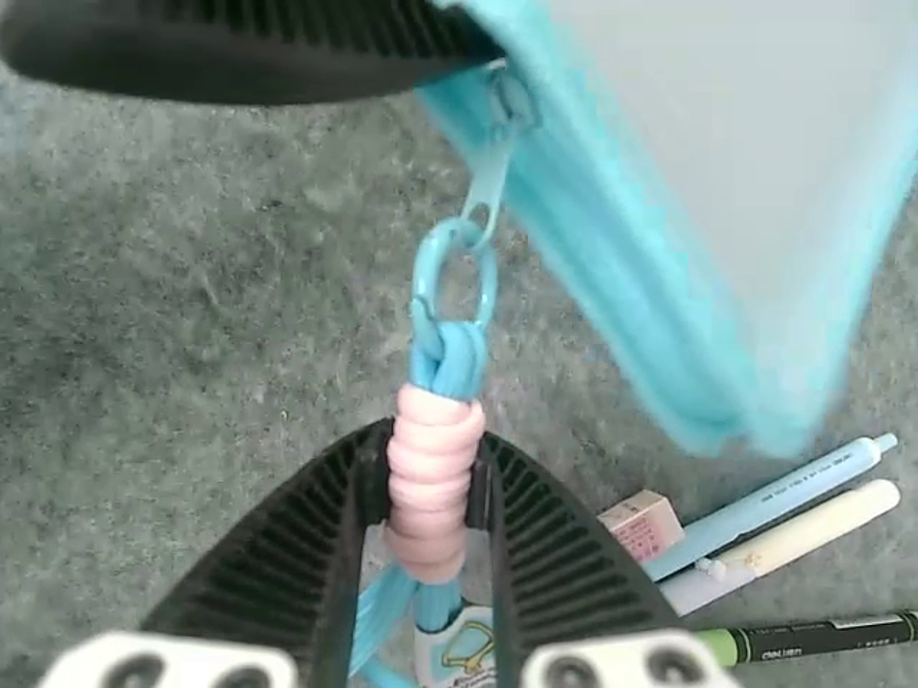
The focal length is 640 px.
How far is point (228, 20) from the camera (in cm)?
7.8
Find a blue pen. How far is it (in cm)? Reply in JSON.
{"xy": [783, 496], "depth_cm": 23.2}
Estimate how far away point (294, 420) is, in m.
0.20
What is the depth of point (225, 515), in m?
0.20
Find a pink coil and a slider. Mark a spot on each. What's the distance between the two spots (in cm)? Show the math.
Pink coil: at (429, 480), depth ≈ 11.9 cm
Slider: at (497, 109), depth ≈ 12.4 cm
Difference in the image plane ≈ 7.1 cm
Depth difference = 12.4 - 11.9 = 0.5 cm
Total distance = sqrt(difference in the image plane^2 + depth difference^2) = sqrt(7.1^2 + 0.5^2) = 7.1 cm
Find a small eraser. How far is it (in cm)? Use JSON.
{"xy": [639, 523], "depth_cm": 20.9}
